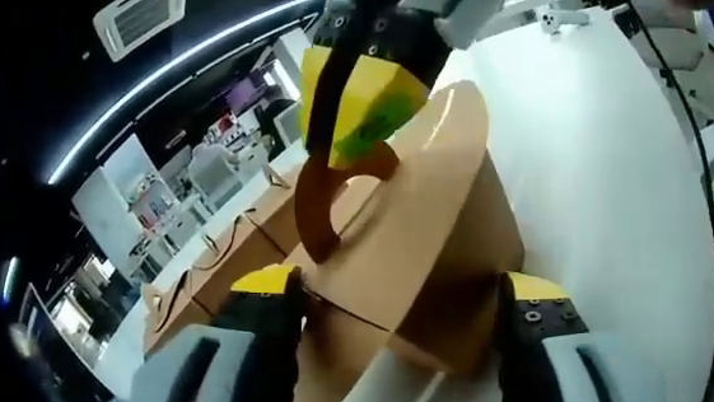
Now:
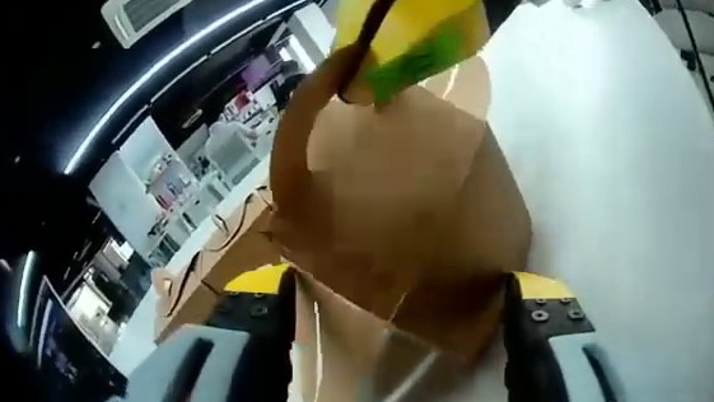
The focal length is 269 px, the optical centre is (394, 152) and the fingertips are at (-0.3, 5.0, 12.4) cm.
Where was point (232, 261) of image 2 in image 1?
[222, 279]
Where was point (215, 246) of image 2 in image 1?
[205, 264]
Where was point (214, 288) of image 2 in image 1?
[205, 305]
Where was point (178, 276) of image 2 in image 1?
[168, 293]
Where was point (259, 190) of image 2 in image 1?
[246, 212]
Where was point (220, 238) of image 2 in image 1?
[210, 257]
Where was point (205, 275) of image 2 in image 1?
[195, 292]
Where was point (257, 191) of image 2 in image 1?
[245, 213]
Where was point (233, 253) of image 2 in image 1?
[223, 272]
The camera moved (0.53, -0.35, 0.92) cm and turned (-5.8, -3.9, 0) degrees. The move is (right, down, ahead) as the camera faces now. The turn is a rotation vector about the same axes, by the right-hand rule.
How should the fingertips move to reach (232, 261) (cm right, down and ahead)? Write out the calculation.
Same point in image 1: (222, 279)
Lens distortion: too large to triangulate
Depth by eye ≈ 18.8 cm
Right of the camera ≈ -14.1 cm
Down from the camera ≈ 9.4 cm
From the fingertips = (right, down, depth) - fingertips = (-14.1, 9.4, 18.8) - (-0.3, 5.0, 12.4) = (-13.8, 4.4, 6.4) cm
Between the fingers? no
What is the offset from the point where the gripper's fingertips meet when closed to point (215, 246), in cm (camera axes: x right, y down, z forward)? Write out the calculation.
Same point in image 1: (205, 264)
Lens distortion: too large to triangulate
Depth by eye ≈ 20.2 cm
Right of the camera ≈ -17.0 cm
Down from the camera ≈ 8.8 cm
From the fingertips = (right, down, depth) - fingertips = (-17.0, 8.8, 20.2) - (-0.3, 5.0, 12.4) = (-16.7, 3.8, 7.8) cm
Between the fingers? no
